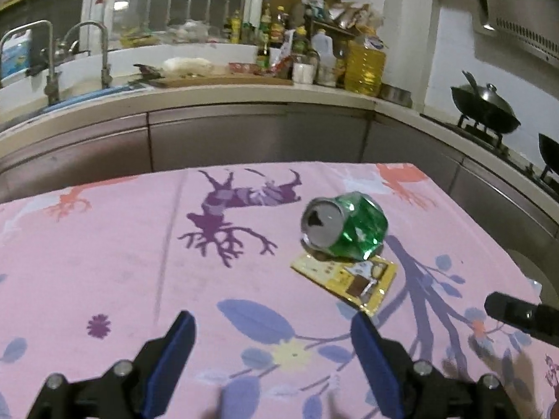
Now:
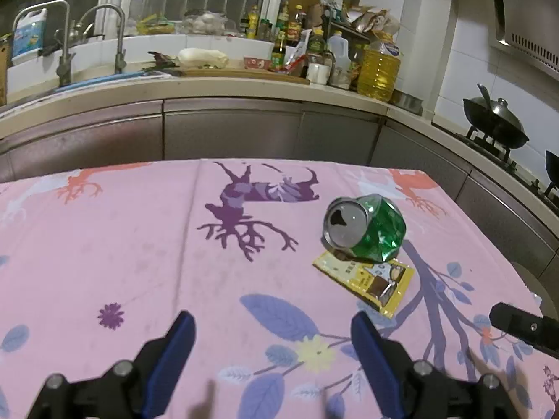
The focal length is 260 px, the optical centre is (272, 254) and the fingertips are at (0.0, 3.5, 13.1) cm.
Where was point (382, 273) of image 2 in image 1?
[363, 271]
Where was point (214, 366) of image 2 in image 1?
[192, 369]
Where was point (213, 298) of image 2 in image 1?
[193, 305]
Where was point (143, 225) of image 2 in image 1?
[128, 237]
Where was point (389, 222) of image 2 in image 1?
[370, 219]
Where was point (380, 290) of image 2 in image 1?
[360, 289]
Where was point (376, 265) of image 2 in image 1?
[356, 263]
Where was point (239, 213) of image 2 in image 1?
[219, 220]
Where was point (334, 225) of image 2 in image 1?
[311, 226]
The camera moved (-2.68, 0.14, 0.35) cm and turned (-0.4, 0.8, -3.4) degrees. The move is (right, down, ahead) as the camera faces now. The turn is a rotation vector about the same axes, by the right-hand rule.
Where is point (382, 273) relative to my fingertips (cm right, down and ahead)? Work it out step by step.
Match in image 1: (363, 271)
Lens distortion: too large to triangulate
Depth by eye ≈ 25.9 cm
Right of the camera ≈ 11.8 cm
Down from the camera ≈ 2.0 cm
Offset = (right, down, depth) - fingertips = (11.8, 2.0, 25.9) - (0.0, 3.5, 13.1) = (11.8, -1.5, 12.8) cm
Is that point where the fingertips would close? no
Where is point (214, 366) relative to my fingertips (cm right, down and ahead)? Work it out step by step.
Match in image 1: (192, 369)
Lens distortion: too large to triangulate
Depth by eye ≈ 17.7 cm
Right of the camera ≈ -4.3 cm
Down from the camera ≈ 8.4 cm
Offset = (right, down, depth) - fingertips = (-4.3, 8.4, 17.7) - (0.0, 3.5, 13.1) = (-4.3, 4.9, 4.6) cm
Is that point where the fingertips would close? no
